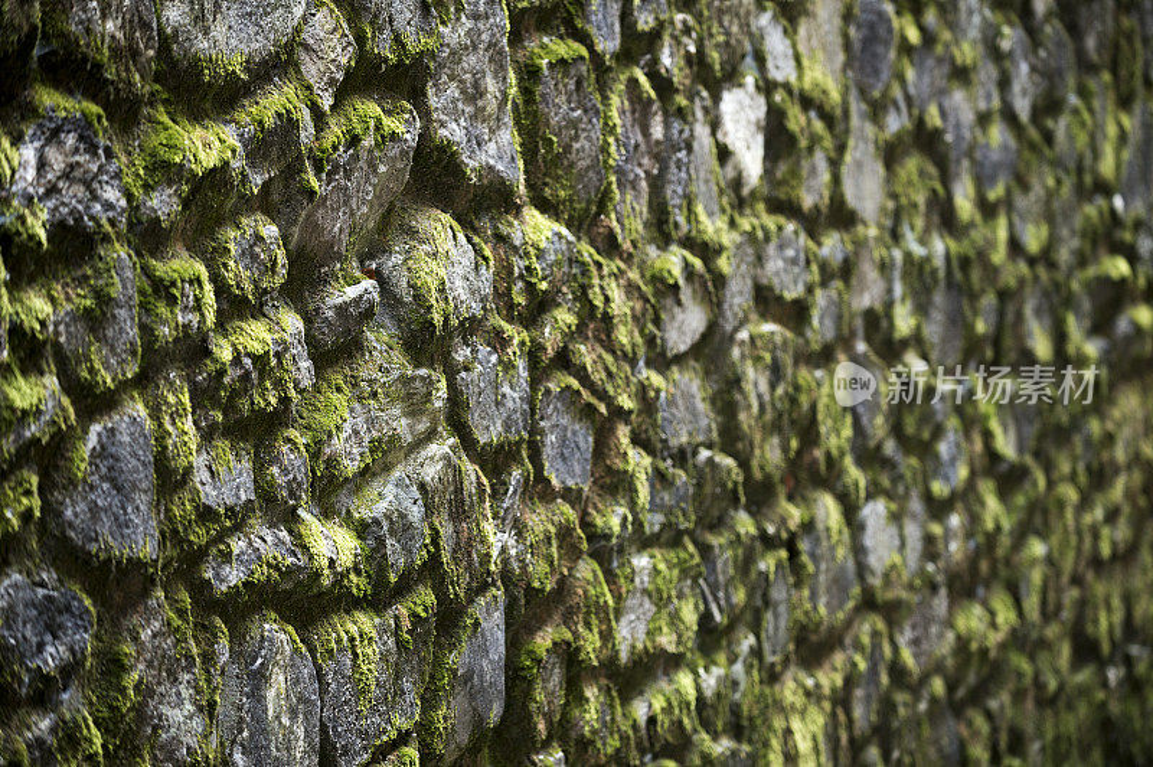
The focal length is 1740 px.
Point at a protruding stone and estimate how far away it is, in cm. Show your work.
Location: (353, 180)
Edges: (310, 258), (399, 101)
Size in pixels = √((399 - 310)² + (258 - 101)²) = 180 px
True size ≈ 26.0 cm
Depth = focal length × true size / size in pixels = 1740 × 26.0 / 180 = 251.3 cm
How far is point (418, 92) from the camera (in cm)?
262.4
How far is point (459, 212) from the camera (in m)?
2.746
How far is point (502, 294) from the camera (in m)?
2.817
